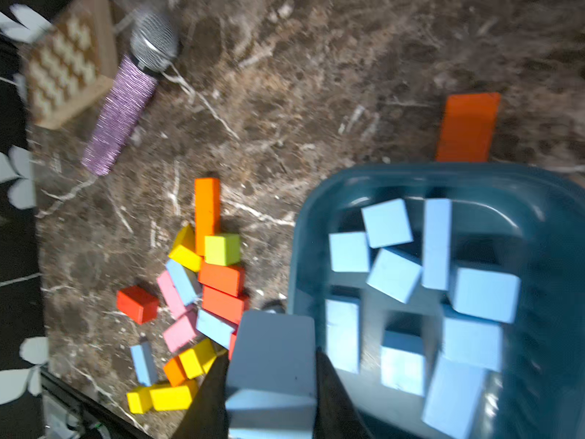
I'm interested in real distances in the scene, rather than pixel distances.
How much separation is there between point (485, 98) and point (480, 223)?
0.082m

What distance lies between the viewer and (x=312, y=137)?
0.818ft

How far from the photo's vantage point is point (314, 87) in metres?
0.246

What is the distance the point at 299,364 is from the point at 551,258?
0.183 meters

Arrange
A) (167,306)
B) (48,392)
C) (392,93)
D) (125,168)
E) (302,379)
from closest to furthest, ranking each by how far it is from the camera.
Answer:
(302,379) < (392,93) < (167,306) < (125,168) < (48,392)

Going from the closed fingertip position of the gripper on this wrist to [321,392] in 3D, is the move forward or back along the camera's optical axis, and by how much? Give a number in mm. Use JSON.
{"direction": "back", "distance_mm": 19}

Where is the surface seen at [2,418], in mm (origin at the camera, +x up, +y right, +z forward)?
(-425, -664, 482)

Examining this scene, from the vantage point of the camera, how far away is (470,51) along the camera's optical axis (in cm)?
20.1

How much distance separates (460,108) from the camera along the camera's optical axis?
192mm

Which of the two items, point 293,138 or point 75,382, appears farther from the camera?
point 75,382

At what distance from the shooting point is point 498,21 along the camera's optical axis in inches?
7.65

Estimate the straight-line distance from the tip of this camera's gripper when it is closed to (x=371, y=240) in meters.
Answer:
0.134

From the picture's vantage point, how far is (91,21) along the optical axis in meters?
0.335

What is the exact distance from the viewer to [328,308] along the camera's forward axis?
0.233 meters

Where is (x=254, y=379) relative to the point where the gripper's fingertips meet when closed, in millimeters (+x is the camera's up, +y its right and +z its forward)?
(7, -2, -20)

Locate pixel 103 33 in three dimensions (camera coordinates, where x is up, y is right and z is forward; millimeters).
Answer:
(260, -283, 345)

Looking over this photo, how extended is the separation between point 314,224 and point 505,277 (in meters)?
0.127

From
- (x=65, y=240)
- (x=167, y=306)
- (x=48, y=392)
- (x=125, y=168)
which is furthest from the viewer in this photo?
(x=48, y=392)

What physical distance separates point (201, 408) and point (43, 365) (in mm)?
824

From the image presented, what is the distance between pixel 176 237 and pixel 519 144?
348 millimetres

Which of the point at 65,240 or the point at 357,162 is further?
the point at 65,240

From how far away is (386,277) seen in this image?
0.651ft

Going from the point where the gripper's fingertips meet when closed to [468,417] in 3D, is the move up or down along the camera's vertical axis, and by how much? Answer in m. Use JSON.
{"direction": "down", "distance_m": 0.085}

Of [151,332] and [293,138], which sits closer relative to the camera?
[293,138]

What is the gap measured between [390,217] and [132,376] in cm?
47.0

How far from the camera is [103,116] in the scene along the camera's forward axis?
32.2 centimetres

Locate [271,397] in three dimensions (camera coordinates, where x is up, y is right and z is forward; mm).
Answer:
(-49, -7, 71)
